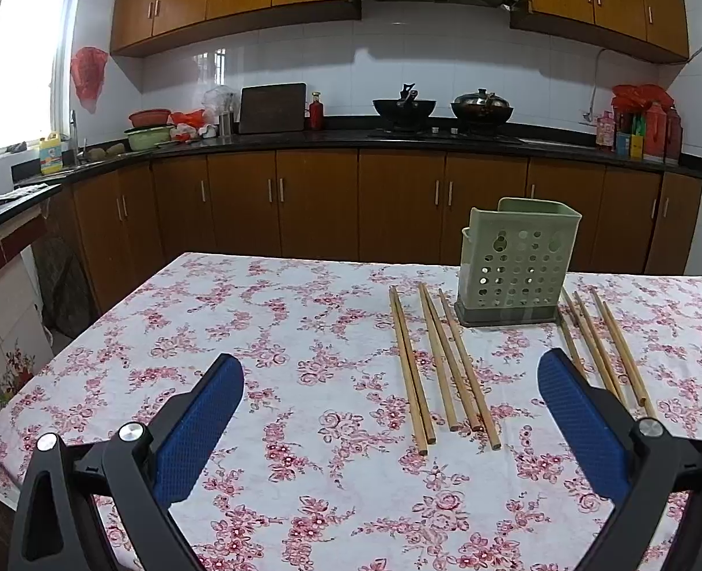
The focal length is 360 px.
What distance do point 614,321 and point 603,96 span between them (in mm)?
2082

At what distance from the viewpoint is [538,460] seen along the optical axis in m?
0.23

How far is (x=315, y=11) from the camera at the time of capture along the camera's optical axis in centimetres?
149.0

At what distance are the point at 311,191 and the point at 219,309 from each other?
1.21 metres

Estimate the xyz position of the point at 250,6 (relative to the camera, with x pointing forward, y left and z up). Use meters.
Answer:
(1.377, 0.582, 1.423)

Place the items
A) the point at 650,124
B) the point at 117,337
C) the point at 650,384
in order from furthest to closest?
the point at 650,124 → the point at 117,337 → the point at 650,384

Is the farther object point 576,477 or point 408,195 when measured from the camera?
point 408,195

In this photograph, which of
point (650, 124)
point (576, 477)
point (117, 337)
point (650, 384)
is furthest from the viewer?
point (650, 124)

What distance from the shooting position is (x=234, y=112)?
197.6 centimetres

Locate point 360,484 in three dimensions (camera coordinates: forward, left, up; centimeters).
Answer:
(22.8, -0.3, -14.4)

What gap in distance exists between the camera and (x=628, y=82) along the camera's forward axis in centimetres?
146.8

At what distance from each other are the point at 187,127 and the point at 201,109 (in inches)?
6.13

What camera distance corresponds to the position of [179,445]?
76 millimetres

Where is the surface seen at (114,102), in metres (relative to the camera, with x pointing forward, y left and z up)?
(1.784, 1.666, 1.172)

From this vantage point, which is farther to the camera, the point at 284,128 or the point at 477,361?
the point at 284,128

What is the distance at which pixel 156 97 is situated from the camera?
79.57 inches

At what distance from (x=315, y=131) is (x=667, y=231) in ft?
6.78

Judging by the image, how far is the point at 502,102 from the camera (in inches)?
56.89

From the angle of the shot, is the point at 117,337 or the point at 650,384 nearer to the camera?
the point at 650,384

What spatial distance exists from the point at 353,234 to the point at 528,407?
141.0 centimetres

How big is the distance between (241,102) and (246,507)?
7.248 ft

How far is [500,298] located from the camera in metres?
0.39

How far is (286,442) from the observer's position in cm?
26.4
